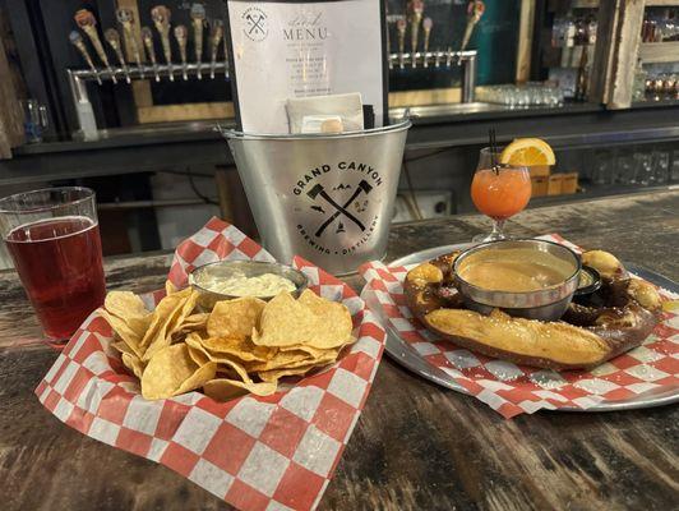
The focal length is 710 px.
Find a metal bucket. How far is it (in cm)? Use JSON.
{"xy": [322, 192], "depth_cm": 77.9}
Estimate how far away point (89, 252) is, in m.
0.701
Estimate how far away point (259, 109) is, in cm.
83.7
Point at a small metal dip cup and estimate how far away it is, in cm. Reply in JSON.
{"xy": [522, 299], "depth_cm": 62.9}
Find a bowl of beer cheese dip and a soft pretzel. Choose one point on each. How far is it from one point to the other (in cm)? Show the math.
Bowl of beer cheese dip: at (518, 277), depth ≈ 69.6 cm
Soft pretzel: at (539, 337), depth ≈ 60.1 cm
Difference in the image plane ≈ 4.8 cm
Depth difference = 69.6 − 60.1 = 9.5 cm
Distance = √(difference in the image plane² + depth difference²) = √(4.8² + 9.5²) = 10.6 cm
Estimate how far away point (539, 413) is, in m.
0.566
